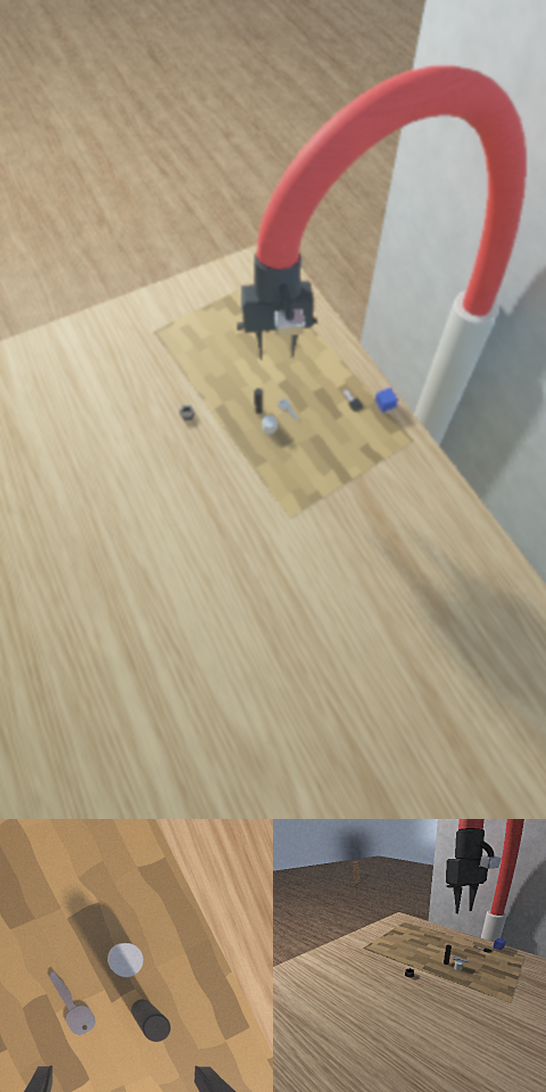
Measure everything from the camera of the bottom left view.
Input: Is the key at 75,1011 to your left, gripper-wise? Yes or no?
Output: yes
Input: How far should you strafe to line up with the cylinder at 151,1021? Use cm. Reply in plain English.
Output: The lateral shift required before the jaws line up with the cylinder at 151,1021 is 2.5 centimeters to the right.
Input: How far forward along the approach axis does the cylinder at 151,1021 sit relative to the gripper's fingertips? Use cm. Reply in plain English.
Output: In the pointing direction, the distance still to close between the jaws and the cylinder at 151,1021 is 10.4 centimeters.
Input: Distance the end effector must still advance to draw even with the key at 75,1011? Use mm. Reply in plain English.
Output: For the fingertips to be even with the key at 75,1011, the arm must advance 162 millimeters.
